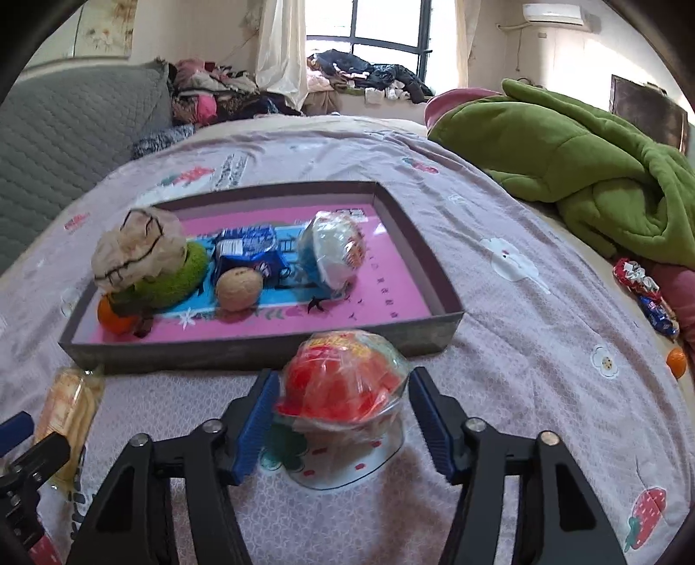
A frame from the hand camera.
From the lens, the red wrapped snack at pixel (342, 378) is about ten centimetres away.
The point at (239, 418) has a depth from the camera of eight centimetres.
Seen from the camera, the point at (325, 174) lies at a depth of forty centimetres.
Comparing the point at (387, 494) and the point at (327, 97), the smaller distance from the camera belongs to the point at (387, 494).
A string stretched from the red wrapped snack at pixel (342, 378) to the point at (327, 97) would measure two hundred sixty-eight centimetres.
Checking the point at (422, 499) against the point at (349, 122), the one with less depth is the point at (422, 499).
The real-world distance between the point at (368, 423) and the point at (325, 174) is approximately forty centimetres.
